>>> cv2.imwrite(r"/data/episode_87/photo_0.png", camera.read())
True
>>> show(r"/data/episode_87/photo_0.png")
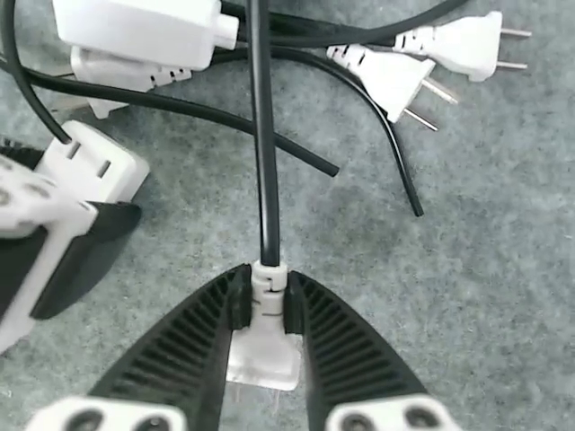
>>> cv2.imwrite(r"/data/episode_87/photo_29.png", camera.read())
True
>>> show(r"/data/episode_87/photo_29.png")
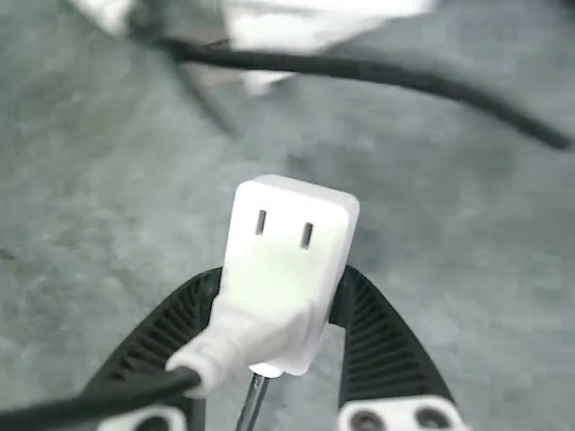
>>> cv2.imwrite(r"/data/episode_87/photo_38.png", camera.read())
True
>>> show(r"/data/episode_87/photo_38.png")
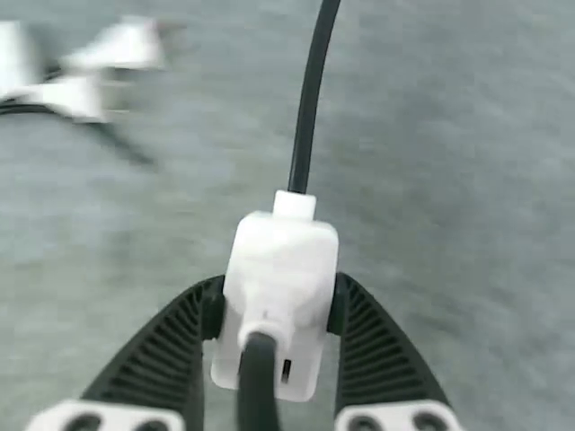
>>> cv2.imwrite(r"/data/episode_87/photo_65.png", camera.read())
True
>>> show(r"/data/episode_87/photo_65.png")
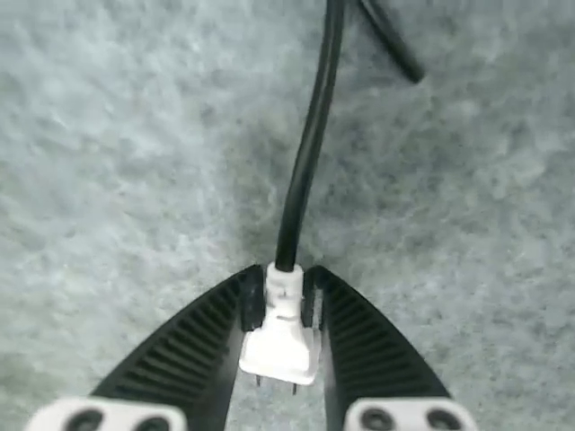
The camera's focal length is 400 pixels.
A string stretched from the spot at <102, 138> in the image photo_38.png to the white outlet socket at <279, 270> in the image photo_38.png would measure 5.5 in.
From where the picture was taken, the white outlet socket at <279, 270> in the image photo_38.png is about 4.6 in away.
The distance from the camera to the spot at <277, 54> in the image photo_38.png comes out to 8.3 in.
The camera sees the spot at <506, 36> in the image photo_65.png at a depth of 3.7 in.
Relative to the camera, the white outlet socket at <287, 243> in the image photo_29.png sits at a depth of 4.3 in.
